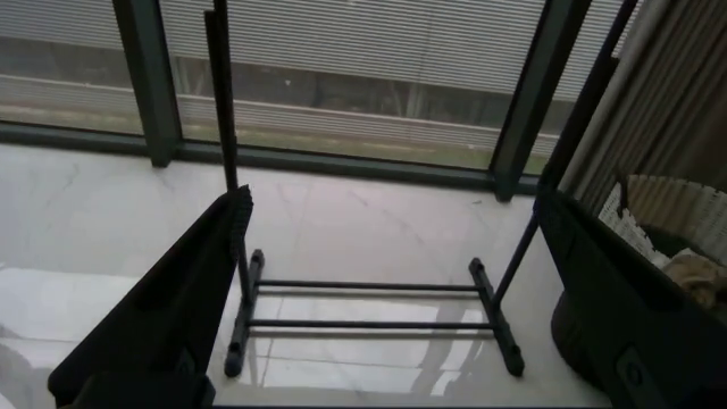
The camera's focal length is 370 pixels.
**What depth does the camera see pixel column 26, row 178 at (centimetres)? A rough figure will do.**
134 centimetres

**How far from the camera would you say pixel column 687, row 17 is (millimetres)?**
1160 millimetres

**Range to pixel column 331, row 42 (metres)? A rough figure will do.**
1.40 metres

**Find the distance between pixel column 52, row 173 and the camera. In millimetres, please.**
1377 millimetres

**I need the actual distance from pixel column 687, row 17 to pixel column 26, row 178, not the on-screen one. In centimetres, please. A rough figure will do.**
229 centimetres

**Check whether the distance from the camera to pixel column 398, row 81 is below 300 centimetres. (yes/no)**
yes

